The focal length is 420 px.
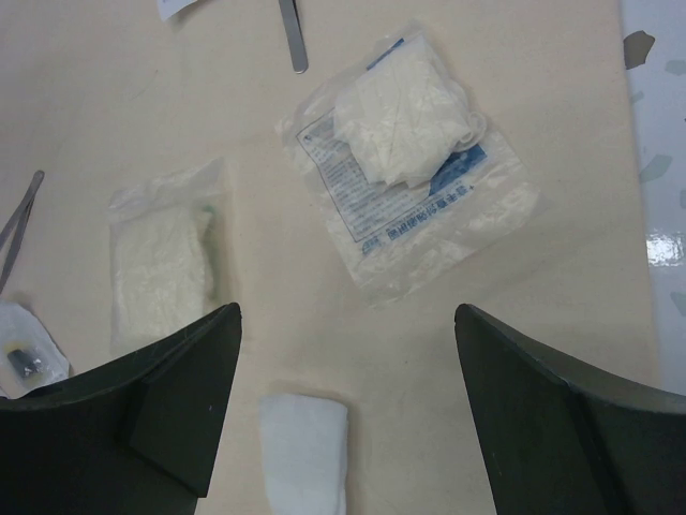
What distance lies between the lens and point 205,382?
0.368ft

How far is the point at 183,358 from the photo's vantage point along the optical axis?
0.098m

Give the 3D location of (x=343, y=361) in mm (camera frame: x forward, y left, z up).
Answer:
(226, 4, -52)

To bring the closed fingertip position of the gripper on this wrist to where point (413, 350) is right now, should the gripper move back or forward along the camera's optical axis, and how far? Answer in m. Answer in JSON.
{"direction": "forward", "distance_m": 0.063}

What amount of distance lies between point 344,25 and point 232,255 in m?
0.156

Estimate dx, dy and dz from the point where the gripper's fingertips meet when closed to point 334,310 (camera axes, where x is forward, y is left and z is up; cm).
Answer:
(8.2, 0.8, -0.7)

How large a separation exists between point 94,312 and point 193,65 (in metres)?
0.193

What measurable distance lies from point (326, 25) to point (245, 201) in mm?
119

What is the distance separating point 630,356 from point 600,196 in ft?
0.233

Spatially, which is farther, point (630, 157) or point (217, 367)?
point (630, 157)

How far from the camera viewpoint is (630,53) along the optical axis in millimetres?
192

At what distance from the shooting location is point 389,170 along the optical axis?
222 millimetres

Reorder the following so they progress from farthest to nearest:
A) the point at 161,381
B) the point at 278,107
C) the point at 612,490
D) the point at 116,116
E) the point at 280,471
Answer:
the point at 116,116, the point at 278,107, the point at 280,471, the point at 161,381, the point at 612,490

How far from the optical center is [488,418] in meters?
0.115

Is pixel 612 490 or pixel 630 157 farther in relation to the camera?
pixel 630 157

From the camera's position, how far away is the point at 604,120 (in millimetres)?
192

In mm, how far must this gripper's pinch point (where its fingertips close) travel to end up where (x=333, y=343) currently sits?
84

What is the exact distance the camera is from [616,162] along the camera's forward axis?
18.8 centimetres

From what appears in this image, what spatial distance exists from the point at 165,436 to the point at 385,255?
0.152 metres

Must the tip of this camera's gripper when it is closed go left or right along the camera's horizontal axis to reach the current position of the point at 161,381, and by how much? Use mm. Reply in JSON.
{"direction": "left", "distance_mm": 38}

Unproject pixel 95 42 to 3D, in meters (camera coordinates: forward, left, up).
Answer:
(0.343, 0.211, 0.183)

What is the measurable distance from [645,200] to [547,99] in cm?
6.5

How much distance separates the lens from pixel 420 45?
21.8 centimetres

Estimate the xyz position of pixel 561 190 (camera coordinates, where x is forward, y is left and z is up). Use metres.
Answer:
(0.195, -0.098, 0.034)

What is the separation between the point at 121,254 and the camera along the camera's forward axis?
0.274 metres

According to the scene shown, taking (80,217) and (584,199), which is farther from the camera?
(80,217)

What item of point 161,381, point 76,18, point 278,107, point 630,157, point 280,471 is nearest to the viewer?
point 161,381
